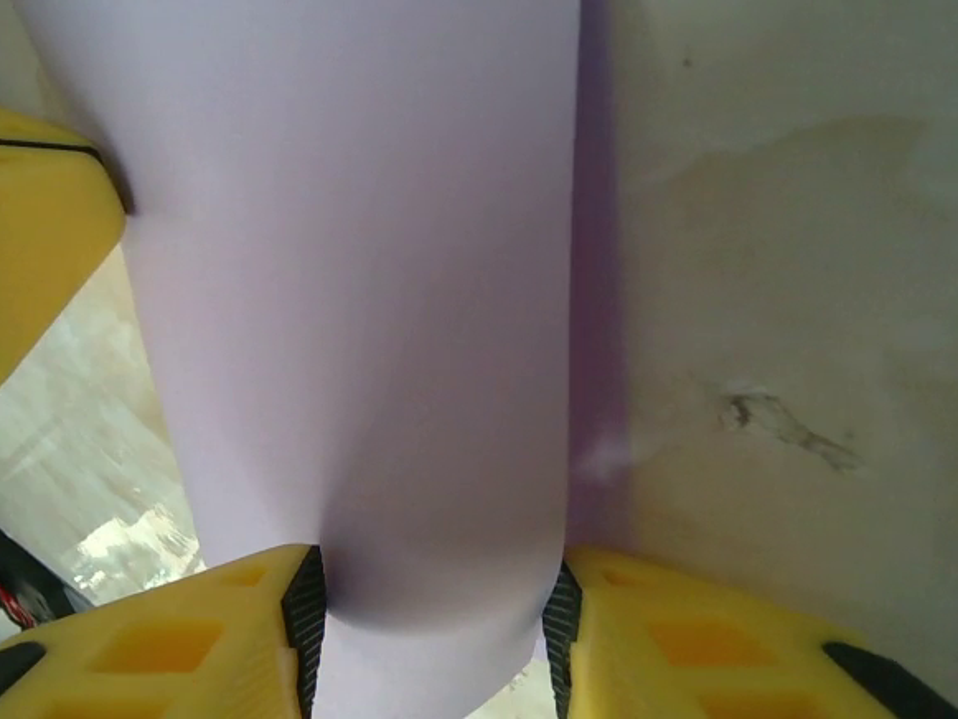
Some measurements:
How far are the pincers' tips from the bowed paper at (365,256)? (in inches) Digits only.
2
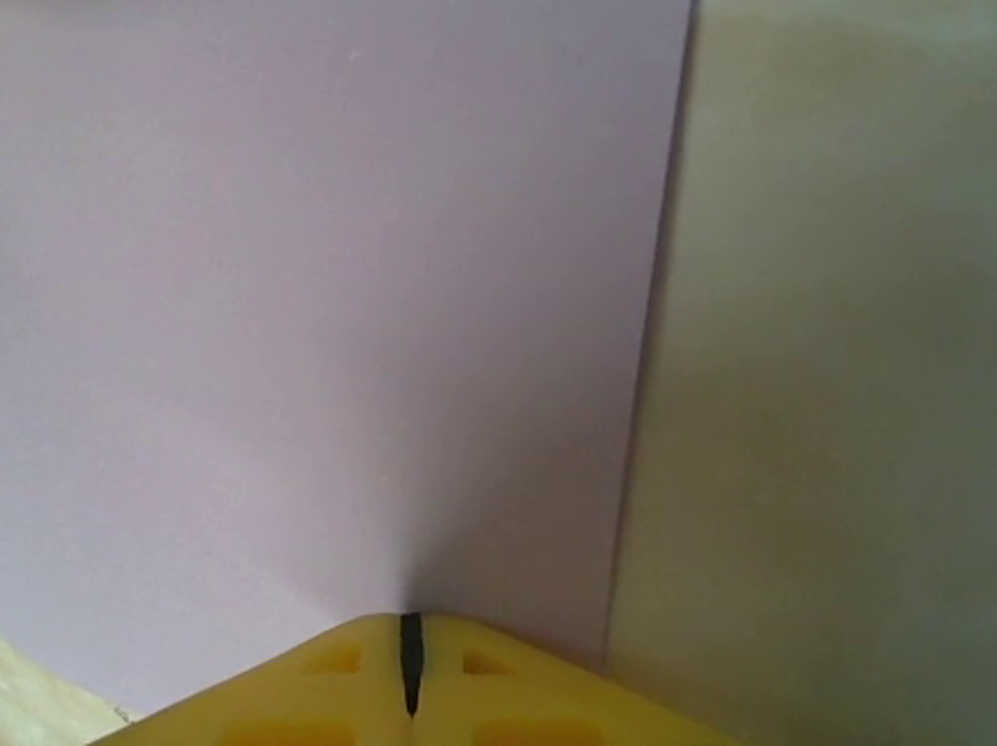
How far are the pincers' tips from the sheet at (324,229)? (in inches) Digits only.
2
